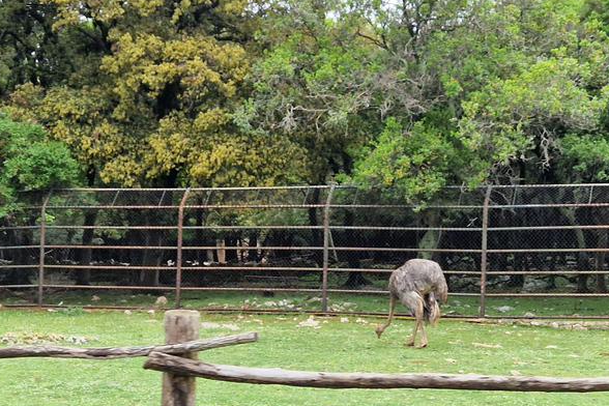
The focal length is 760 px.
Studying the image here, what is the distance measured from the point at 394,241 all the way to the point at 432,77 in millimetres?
5094

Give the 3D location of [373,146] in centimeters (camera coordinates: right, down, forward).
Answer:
(175, -144, 1959)

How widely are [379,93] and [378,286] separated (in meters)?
6.10

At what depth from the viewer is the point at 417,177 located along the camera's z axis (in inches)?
646

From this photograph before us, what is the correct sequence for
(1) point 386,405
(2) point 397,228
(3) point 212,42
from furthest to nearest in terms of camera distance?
(3) point 212,42 > (2) point 397,228 > (1) point 386,405

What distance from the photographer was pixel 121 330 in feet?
45.1

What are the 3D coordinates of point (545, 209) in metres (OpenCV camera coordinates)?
(6.25, 0.18, 20.04)

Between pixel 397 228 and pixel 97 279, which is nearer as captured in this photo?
pixel 397 228

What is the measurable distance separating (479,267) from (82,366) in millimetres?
14005

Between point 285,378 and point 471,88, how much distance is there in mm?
14080

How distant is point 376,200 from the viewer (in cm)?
1764

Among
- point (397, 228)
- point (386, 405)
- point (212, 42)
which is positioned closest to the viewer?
point (386, 405)

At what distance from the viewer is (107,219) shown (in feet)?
66.7

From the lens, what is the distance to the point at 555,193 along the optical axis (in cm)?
1904

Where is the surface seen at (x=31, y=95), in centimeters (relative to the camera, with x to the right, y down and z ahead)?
(-718, -282, 1995)

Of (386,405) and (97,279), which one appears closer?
(386,405)

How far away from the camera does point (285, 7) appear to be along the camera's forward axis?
19.9m

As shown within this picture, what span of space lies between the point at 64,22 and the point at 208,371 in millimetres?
17018

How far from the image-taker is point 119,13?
19.1m

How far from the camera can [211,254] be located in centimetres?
2295

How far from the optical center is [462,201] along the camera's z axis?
17.6 meters

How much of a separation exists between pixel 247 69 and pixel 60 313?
296 inches

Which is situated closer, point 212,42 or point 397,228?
point 397,228
